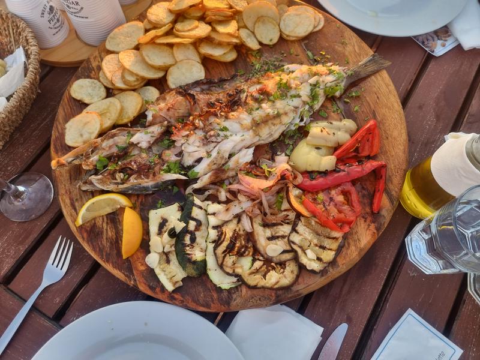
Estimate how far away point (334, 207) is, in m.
0.415
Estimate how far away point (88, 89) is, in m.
0.495
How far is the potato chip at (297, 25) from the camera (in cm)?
53.1
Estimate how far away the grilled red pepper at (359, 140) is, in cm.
44.6
